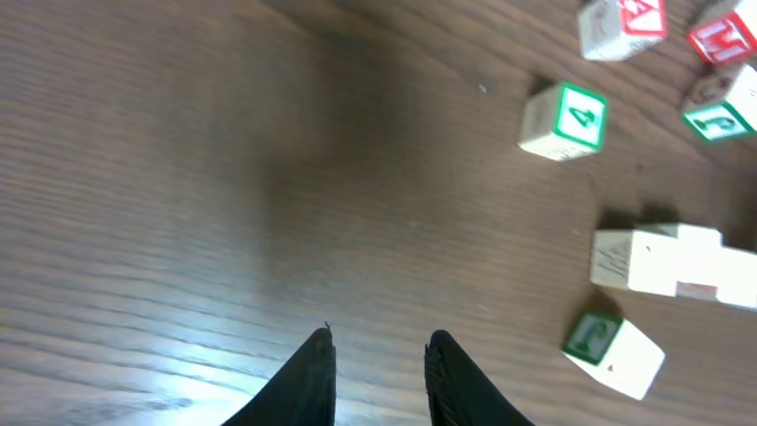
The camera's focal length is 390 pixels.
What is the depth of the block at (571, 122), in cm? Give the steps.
Physical span ≈ 4.1 cm
Endpoints: (524, 115), (604, 128)
Span in the image = √((604 - 524)² + (128 - 115)²) = 81 px
Distance from the camera = focal length · physical span / span in the image = 390 · 4.1 / 81 = 19.7 cm
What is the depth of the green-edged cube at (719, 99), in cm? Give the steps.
Physical span ≈ 4.6 cm
Endpoints: (719, 69), (719, 142)
Span in the image = 142 - 69 = 73 px
Distance from the camera = focal length · physical span / span in the image = 390 · 4.6 / 73 = 24.6 cm
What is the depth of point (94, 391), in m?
0.161
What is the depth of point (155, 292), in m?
0.169
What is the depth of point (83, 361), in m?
0.161
